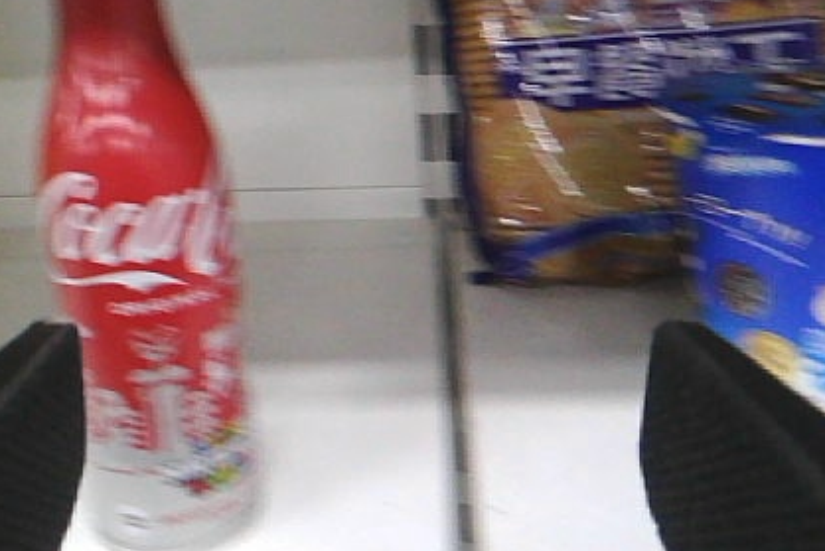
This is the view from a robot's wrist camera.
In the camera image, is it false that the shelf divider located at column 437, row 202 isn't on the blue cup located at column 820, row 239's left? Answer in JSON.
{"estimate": "yes"}

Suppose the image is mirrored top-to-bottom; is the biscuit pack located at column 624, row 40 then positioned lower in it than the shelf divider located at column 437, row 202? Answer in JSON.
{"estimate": "yes"}

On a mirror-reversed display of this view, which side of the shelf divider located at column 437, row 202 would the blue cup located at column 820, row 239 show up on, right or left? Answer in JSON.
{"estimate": "left"}

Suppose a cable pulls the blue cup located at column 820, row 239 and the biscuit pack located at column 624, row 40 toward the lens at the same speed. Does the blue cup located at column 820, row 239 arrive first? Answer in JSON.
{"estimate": "yes"}

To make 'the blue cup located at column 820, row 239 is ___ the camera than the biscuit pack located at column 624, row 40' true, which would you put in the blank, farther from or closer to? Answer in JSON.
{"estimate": "closer to"}

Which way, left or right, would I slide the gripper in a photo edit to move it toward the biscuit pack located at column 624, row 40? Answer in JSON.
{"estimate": "right"}

